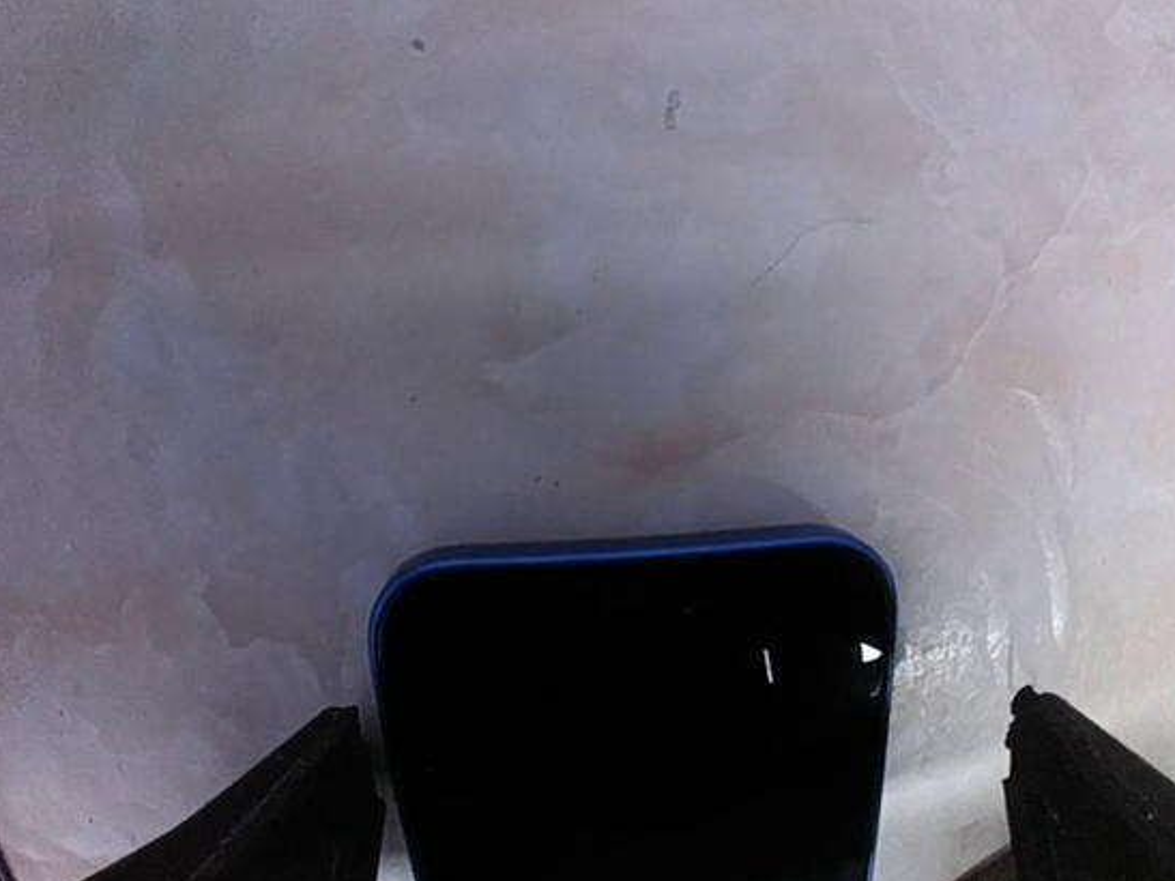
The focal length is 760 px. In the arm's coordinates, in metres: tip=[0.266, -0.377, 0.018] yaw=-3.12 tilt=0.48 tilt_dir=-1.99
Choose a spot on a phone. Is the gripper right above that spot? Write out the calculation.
Phone: pixel (651, 714)
Going straight down, the gripper lands at: (688, 748)
Error right in the image: about -0.005 m
Error up in the image: about 0.006 m
Image right, in the arm's axes = (cos(yaw), sin(yaw)) = (cos(-3.12), sin(-3.12)) = (-1.000, -0.022)
Image up, in the arm's axes = (-sin(yaw), cos(yaw)) = (0.022, -1.000)
Move = error right * image right + error up * image up = -0.005 * (-1.000, -0.022) + 0.006 * (0.022, -1.000) = (0.005, -0.006) m
New position = tip + move = (0.266, -0.377) + (0.005, -0.006) = (0.271, -0.383) m
Distance to move = sqrt(0.005^2 + (-0.006)^2) = 0.008 m
Lined up (within 0.02 m)? 0.008 < 0.02, so yes
